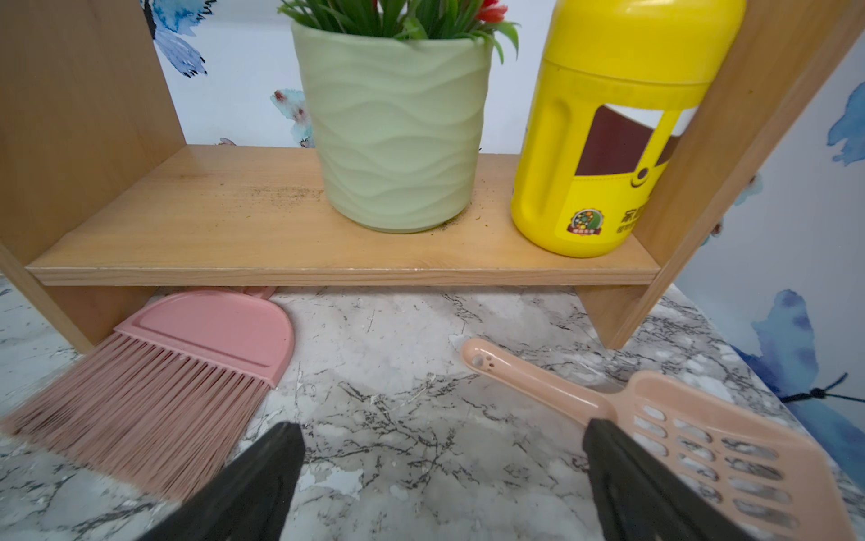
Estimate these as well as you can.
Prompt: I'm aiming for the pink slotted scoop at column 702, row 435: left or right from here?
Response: Right.

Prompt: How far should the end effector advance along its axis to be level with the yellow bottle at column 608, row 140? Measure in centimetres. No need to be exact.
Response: 8 cm.

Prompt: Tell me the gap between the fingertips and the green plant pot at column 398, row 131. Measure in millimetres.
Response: 123 mm.

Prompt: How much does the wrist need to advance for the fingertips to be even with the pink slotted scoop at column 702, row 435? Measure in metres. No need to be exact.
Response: 0.06 m.

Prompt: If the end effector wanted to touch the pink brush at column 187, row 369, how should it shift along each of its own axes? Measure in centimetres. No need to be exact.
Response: Left: 15 cm, then down: 5 cm, then forward: 8 cm.

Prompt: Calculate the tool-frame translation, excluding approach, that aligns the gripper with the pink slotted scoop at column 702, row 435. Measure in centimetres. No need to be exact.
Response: Right: 16 cm, then down: 8 cm.

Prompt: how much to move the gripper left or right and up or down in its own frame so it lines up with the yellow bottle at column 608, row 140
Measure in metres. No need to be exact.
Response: Right: 0.08 m, then up: 0.08 m.

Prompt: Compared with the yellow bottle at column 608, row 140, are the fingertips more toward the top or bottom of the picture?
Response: Bottom.

